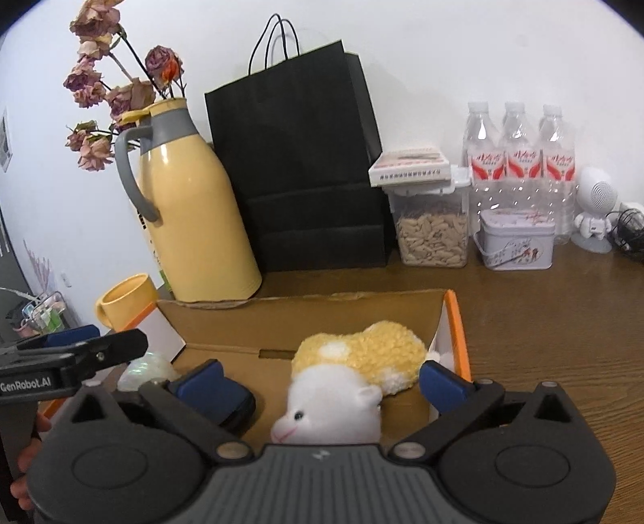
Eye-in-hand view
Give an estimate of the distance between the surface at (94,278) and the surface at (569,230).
152.2cm
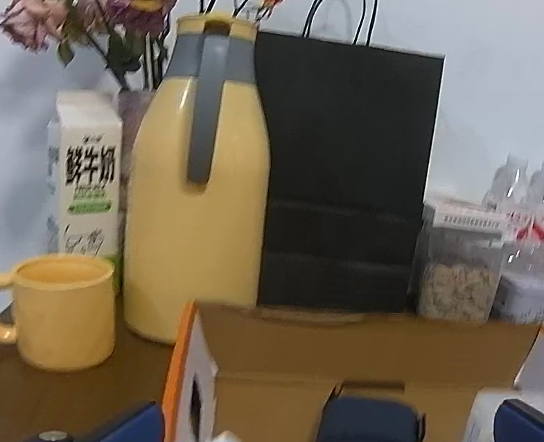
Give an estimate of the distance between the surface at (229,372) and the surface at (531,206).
51.8cm
